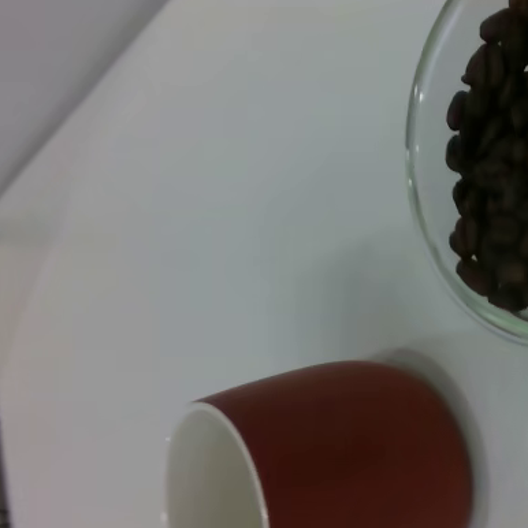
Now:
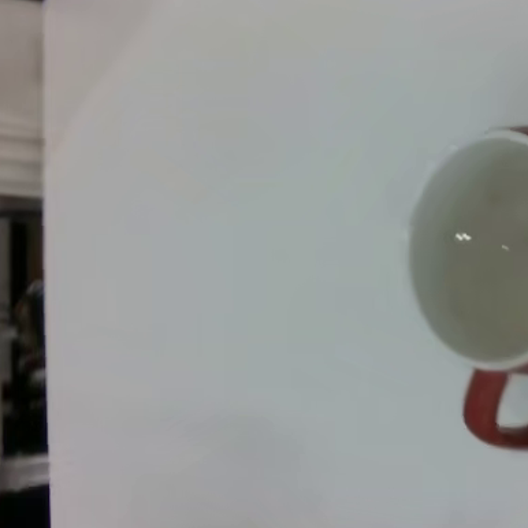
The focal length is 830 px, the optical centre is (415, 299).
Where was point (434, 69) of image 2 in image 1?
[247, 296]
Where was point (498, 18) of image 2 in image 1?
[284, 250]
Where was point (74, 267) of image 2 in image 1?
[23, 486]
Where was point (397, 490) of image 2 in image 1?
out of view
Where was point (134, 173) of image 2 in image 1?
[56, 395]
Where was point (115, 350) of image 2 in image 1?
out of view
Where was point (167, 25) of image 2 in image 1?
[65, 259]
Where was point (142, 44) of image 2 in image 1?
[51, 276]
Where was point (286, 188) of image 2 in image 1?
[160, 407]
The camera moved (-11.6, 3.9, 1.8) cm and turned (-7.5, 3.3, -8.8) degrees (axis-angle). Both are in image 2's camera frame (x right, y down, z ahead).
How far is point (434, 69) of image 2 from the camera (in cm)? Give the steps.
In image 1: (247, 296)
Lens distortion: small
Without the rotation = (247, 296) rotated by (7.5, -3.3, 8.8) degrees = (206, 156)
Shift in x = 206 - 434 = -228 px
Pixels from centre = 206 - 415 = -209 px
Depth = (focal length * move right - pixels from centre * move ahead) / shift = (830 * (-11.6) - (-209) * 1.8) / (-228) = (-9628 - (-376.2)) / (-228) = -9251.8 / (-228) = 40.6 cm
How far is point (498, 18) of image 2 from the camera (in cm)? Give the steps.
In image 1: (284, 250)
Lens distortion: small
Without the rotation = (284, 250) rotated by (7.5, -3.3, 8.8) degrees = (250, 115)
Shift in x = 250 - 498 = -248 px
Pixels from centre = 250 - 415 = -165 px
Depth = (focal length * move right - pixels from centre * move ahead) / shift = (830 * (-11.6) - (-165) * 1.8) / (-248) = (-9628 - (-297)) / (-248) = -9331 / (-248) = 37.6 cm
